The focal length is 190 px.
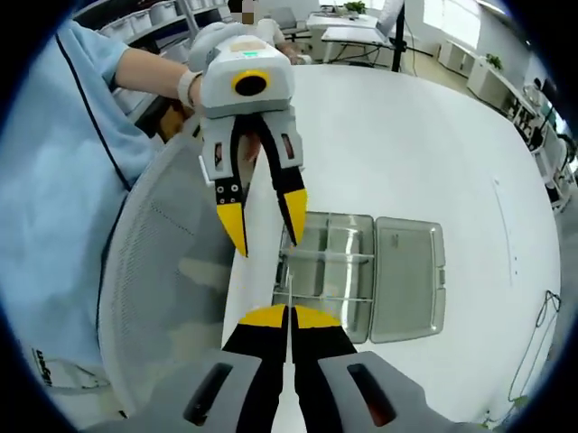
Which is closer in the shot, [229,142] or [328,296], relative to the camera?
[229,142]

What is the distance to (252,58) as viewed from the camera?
0.091 metres

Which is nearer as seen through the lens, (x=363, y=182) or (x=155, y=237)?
(x=155, y=237)

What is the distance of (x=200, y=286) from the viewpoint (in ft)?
0.969

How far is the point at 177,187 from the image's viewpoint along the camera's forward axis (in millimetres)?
243

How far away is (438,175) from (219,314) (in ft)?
1.666

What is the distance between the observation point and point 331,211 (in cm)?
28.9

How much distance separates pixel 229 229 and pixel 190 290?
207 mm

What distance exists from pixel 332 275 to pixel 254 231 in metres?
0.136

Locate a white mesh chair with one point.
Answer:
(154, 271)

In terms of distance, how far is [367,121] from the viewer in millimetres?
360

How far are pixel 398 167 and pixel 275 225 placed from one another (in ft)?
0.811

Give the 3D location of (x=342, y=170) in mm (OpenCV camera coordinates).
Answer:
(93, -88, 316)

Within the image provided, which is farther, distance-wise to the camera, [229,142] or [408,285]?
[408,285]

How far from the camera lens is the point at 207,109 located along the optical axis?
0.409ft

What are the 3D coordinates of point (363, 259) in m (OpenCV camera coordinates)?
(0.094, 0.050, 0.228)

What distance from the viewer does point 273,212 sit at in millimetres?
303

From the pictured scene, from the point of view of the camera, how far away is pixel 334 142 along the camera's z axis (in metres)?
0.344
